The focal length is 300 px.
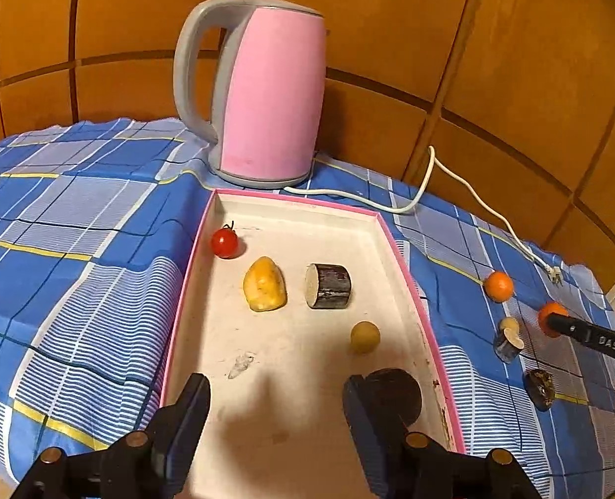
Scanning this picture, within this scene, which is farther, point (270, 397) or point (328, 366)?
point (328, 366)

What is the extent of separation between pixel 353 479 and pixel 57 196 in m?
0.454

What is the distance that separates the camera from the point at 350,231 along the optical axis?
0.343 meters

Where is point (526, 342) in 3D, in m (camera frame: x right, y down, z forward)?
(0.290, 0.103, 0.307)

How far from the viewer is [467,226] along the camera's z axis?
1.574 ft

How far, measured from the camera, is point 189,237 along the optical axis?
263 millimetres

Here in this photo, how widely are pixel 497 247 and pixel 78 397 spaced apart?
1.952 ft

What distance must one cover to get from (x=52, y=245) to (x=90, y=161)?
21.1cm

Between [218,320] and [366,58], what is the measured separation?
0.463 meters

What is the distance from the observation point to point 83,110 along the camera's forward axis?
20.33 inches

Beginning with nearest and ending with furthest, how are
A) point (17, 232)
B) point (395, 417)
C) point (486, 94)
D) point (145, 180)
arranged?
point (395, 417) → point (17, 232) → point (145, 180) → point (486, 94)

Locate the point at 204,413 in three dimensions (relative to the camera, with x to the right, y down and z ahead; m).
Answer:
(-0.036, 0.057, 0.091)

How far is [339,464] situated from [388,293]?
169 mm

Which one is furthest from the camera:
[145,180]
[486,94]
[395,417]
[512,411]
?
[486,94]

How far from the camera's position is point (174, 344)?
163 mm

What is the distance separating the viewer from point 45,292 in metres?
0.190

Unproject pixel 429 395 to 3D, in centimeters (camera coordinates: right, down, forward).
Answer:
(9.4, 10.4, 19.5)

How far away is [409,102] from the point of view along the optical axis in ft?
1.540

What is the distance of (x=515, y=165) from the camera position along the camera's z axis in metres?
0.480

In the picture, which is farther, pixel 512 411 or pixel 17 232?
pixel 17 232

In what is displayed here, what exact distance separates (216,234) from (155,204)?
12.1 cm

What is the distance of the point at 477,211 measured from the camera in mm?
537
